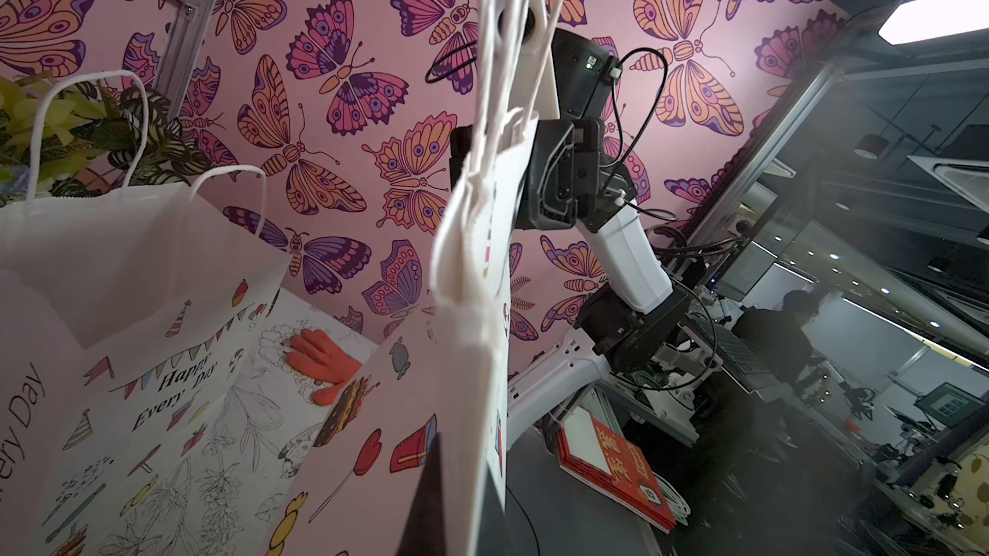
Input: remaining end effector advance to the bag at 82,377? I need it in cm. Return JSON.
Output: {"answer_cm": 10.3}
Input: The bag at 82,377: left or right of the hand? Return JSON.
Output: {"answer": "left"}
